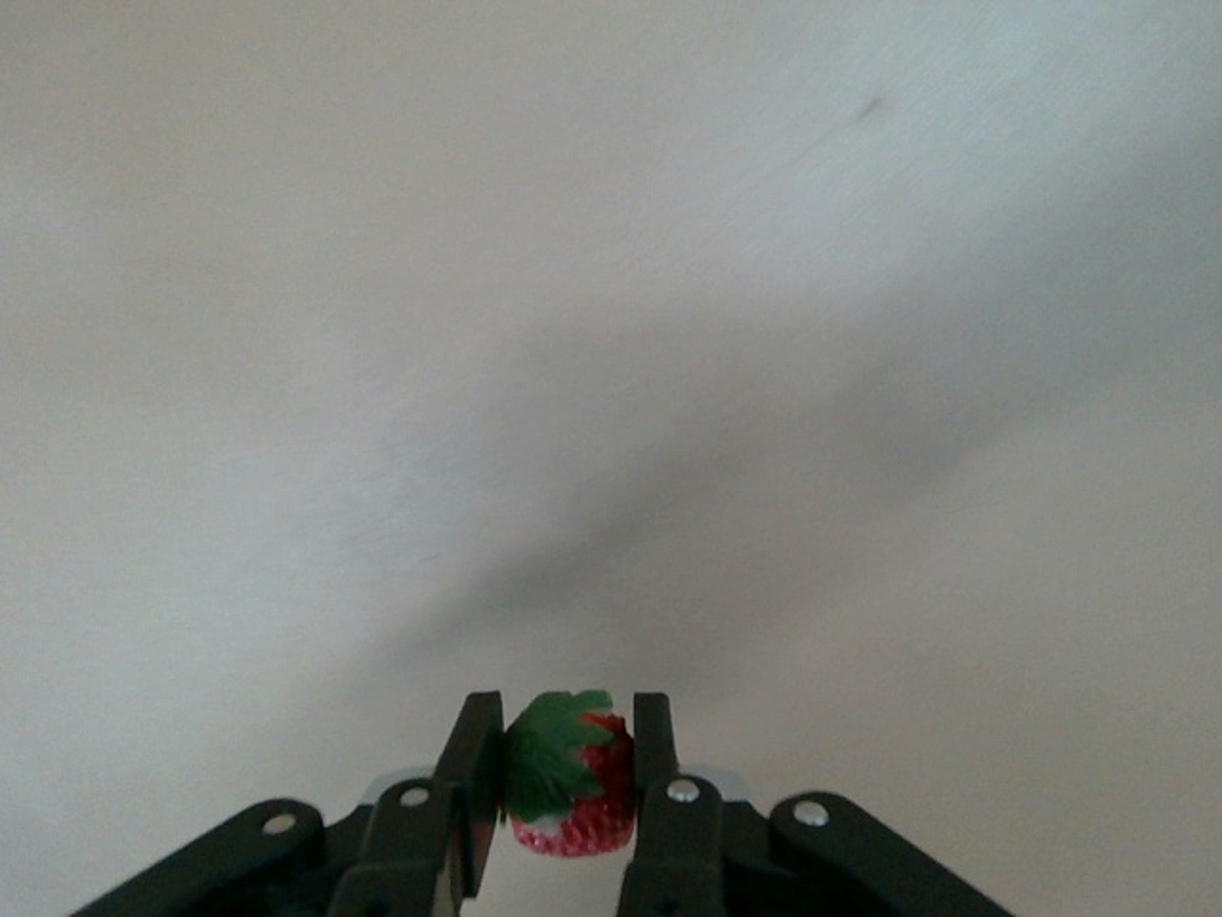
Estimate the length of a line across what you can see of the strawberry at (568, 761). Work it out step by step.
True size ≈ 3.1 cm
Edge pixels: (568, 694), (568, 856)
Size in the image = 856 − 694 = 162 px
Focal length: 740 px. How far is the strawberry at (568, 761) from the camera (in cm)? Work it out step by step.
Depth = focal length × true size / size in the image = 740 × 3.1 / 162 = 14.2 cm
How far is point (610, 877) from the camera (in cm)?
31.5
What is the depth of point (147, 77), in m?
0.267
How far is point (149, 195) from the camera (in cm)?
27.8
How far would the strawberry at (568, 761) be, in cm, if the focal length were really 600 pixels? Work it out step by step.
Depth = focal length × true size / size in the image = 600 × 3.1 / 162 = 11.5 cm
